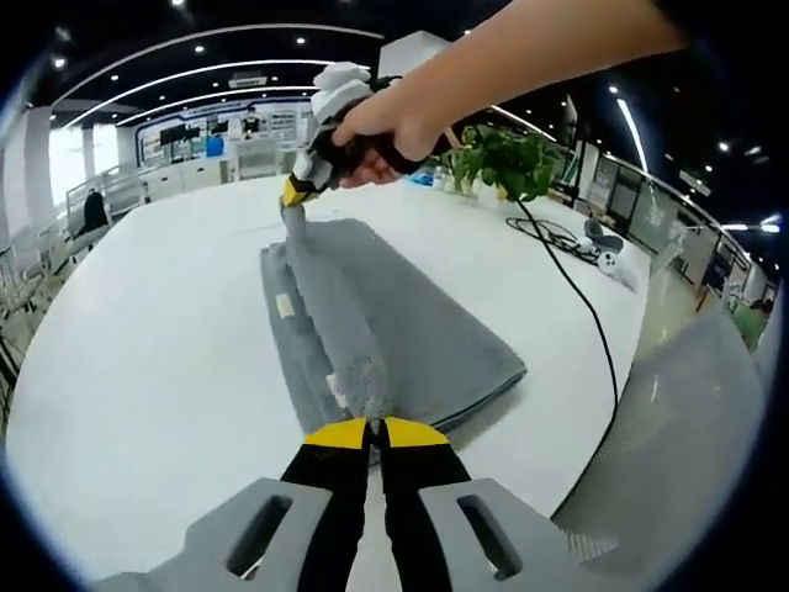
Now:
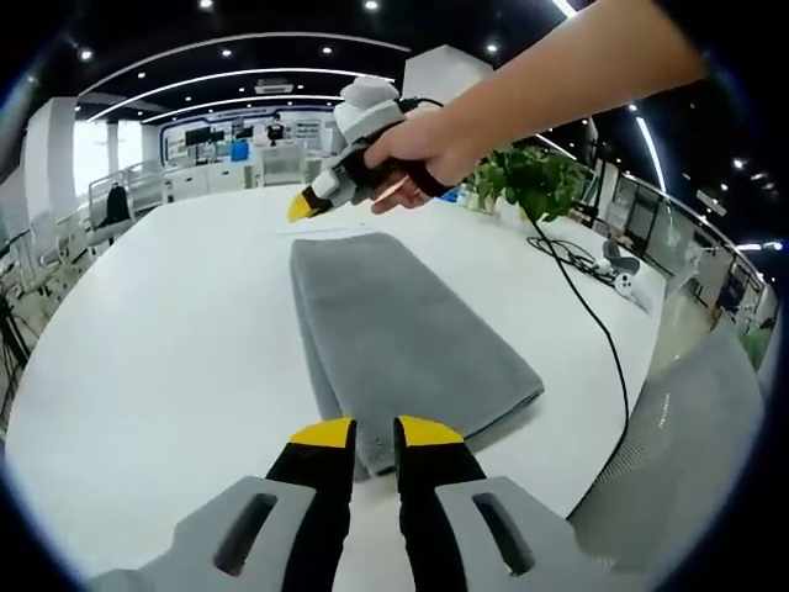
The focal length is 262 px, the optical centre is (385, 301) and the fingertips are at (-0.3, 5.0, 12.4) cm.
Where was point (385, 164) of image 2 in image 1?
[353, 143]
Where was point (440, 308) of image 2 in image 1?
[417, 296]
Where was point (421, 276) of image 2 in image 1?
[394, 263]
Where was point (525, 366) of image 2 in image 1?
[507, 349]
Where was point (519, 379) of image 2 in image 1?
[501, 362]
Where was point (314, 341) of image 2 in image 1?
[288, 337]
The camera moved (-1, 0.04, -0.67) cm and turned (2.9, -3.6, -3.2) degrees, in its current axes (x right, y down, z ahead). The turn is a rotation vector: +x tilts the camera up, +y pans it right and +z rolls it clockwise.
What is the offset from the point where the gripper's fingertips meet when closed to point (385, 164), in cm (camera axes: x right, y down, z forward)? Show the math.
In image 1: (353, 143)
Lens distortion: too large to triangulate
Depth: about 25.5 cm
Right of the camera: about 0.0 cm
Down from the camera: about -14.7 cm
From the fingertips = (right, down, depth) - fingertips = (0.0, -14.7, 25.5) - (-0.3, 5.0, 12.4) = (0.3, -19.7, 13.1) cm
Between the fingers? no
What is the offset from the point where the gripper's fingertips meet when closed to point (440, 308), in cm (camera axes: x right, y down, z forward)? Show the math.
In image 1: (417, 296)
Lens distortion: small
Corrected for the turn = (417, 296) rotated by (-2.9, 3.6, 3.2) degrees = (434, 312)
Parallax in x = 434 - 440 = -6 px, too small to triangulate
Depth: about 29.4 cm
Right of the camera: about 6.3 cm
Down from the camera: about 0.9 cm
From the fingertips = (right, down, depth) - fingertips = (6.3, 0.9, 29.4) - (-0.3, 5.0, 12.4) = (6.6, -4.1, 17.0) cm
Between the fingers? no
